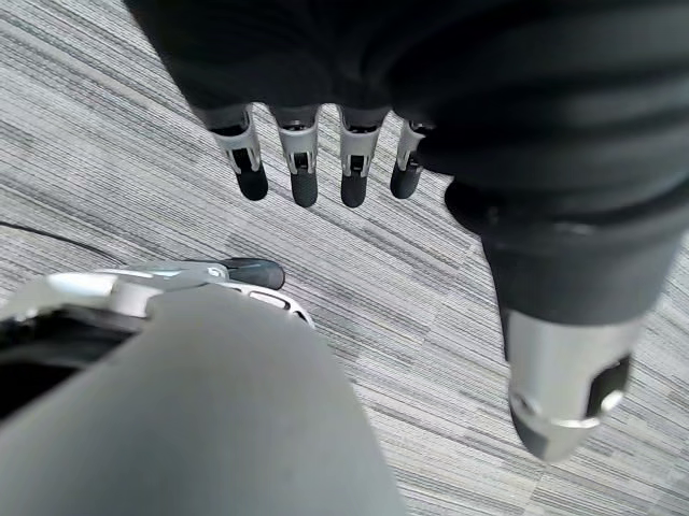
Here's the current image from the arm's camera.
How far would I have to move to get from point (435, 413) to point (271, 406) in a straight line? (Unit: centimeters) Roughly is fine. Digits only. 72
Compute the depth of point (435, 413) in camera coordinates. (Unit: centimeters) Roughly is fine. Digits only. 75
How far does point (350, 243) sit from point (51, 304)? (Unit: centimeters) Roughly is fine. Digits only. 53
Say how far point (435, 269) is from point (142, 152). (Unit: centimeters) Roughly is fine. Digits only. 56
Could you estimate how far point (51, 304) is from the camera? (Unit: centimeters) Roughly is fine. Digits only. 14
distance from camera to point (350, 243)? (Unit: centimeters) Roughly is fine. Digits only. 65
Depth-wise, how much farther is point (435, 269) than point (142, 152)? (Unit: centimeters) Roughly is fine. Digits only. 16
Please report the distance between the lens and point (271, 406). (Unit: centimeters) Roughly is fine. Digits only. 11
